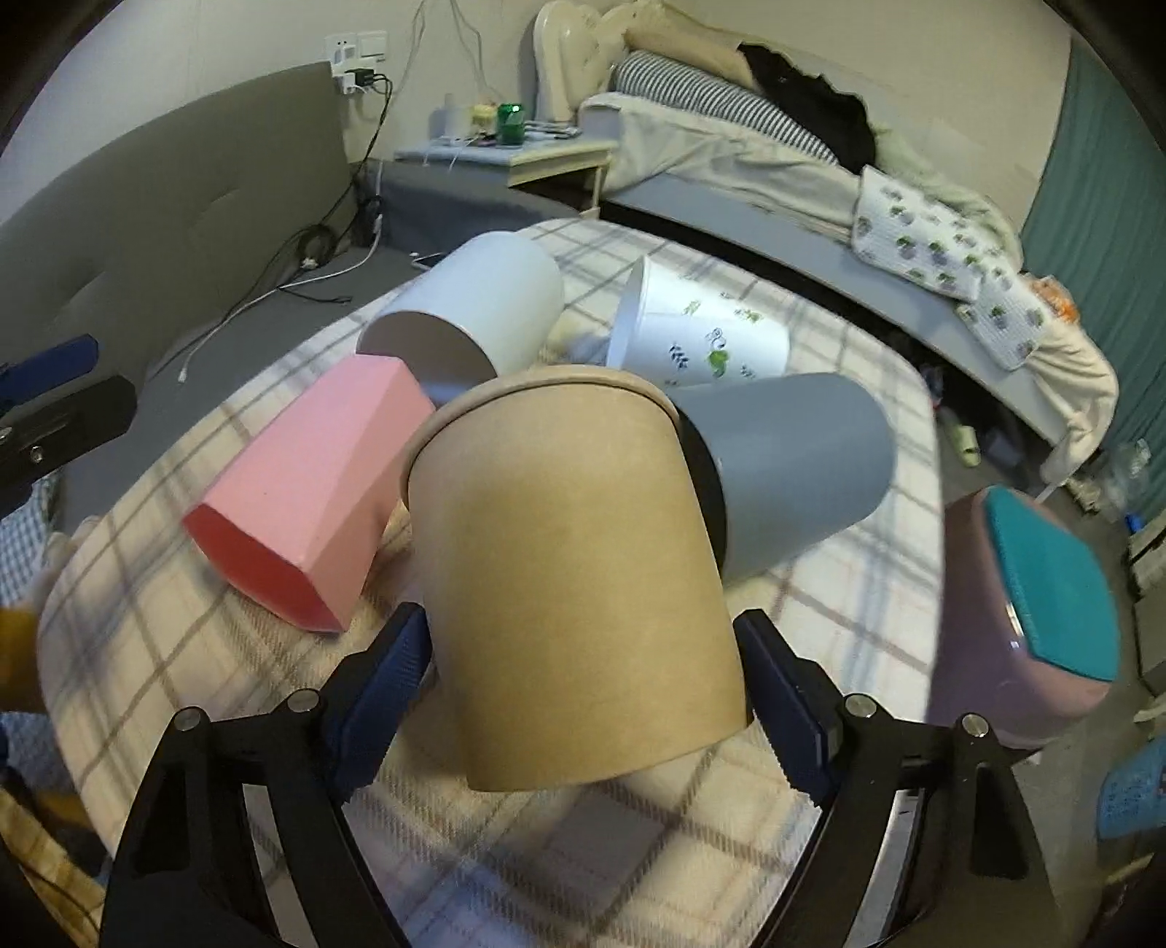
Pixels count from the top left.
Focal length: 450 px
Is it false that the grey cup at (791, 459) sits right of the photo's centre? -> No
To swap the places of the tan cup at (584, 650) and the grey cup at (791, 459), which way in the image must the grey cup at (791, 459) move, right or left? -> Left
